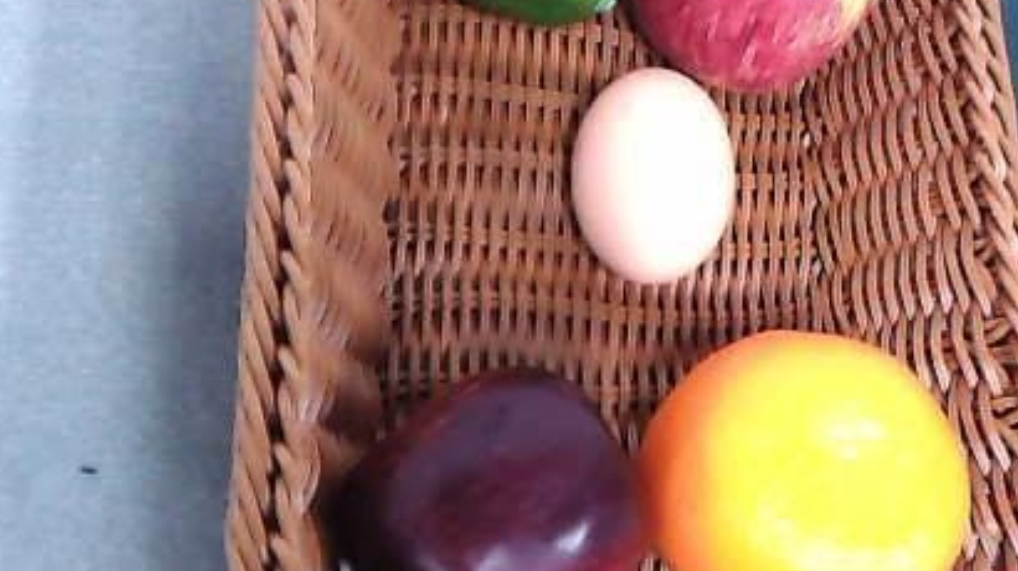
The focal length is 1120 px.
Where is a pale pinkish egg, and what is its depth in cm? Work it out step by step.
Pixel: (651, 155)
Edge pixels: (653, 68), (653, 281)
Apparent span = 281 - 68 = 213 px
Physical span: about 5.8 cm
Depth = focal length * physical span / apparent span = 1120 * 5.8 / 213 = 30.5 cm
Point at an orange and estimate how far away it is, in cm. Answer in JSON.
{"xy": [805, 472], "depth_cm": 24.9}
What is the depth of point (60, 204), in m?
0.30
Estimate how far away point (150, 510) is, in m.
0.28
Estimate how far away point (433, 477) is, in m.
0.23
